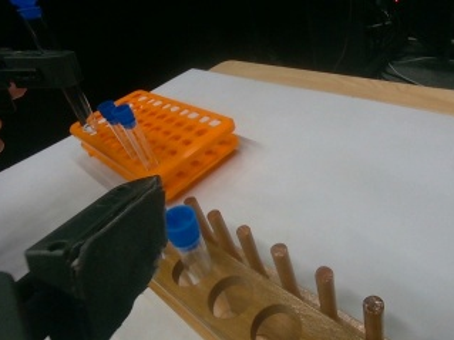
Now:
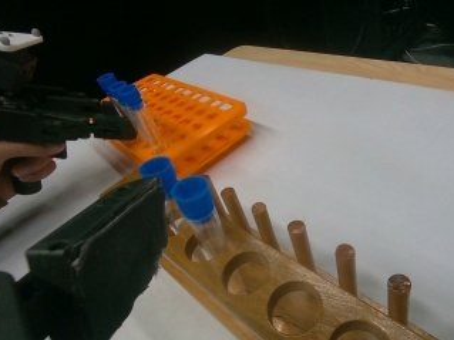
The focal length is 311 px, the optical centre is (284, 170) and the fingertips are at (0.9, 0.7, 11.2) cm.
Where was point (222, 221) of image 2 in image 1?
[208, 245]
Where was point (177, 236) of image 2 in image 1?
[164, 261]
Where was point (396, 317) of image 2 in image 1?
[372, 337]
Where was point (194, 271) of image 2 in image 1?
[181, 295]
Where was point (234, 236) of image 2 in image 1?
[219, 260]
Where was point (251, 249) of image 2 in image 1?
[235, 273]
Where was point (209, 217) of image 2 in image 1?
[194, 245]
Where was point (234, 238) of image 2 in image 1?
[219, 262]
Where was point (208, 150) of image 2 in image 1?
[198, 165]
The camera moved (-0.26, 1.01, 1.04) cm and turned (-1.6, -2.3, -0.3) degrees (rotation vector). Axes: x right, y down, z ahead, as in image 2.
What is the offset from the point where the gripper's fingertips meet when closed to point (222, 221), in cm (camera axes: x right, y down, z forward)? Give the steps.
Same point in image 1: (208, 245)
Lens distortion: small
Without the rotation = (208, 245) rotated by (1.6, 2.3, 0.3) degrees = (221, 235)
Parallax in y = 235 - 221 = 14 px
Pixels from centre = 235 - 170 = 65 px
Depth = (focal length × move down - pixels from centre × move ahead) / parallax = (311 × 1.01 - 65 × 1.04) / 14 = (314.11 - 67.6) / 14 = 246.51 / 14 = 17.6 cm
Right of the camera = (x - centre x) × depth / focal length = (222 - 284) × 17.6 / 311 = -3.5 cm
Down from the camera = (y - centre y) × depth / focal length = (221 - 170) × 17.6 / 311 = 2.9 cm
From the fingertips = (right, down, depth) - fingertips = (-3.5, 2.9, 17.6) - (0.9, 0.7, 11.2) = (-4.4, 2.2, 6.4) cm
Between the fingers? no
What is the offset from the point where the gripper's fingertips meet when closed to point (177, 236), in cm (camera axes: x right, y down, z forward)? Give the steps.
Same point in image 1: (164, 261)
Lens distortion: small
Without the rotation = (164, 261) rotated by (1.6, 2.3, 0.3) degrees = (179, 250)
Parallax in y = 250 - 236 = 14 px
Pixels from centre = 250 - 170 = 80 px
Depth = (focal length × move down - pixels from centre × move ahead) / parallax = (311 × 1.01 - 80 × 1.04) / 14 = (314.11 - 83.2) / 14 = 230.91 / 14 = 16.5 cm
Right of the camera = (x - centre x) × depth / focal length = (177 - 284) × 16.5 / 311 = -5.7 cm
Down from the camera = (y - centre y) × depth / focal length = (236 - 170) × 16.5 / 311 = 3.5 cm
From the fingertips = (right, down, depth) - fingertips = (-5.7, 3.5, 16.5) - (0.9, 0.7, 11.2) = (-6.6, 2.8, 5.3) cm
Between the fingers? no
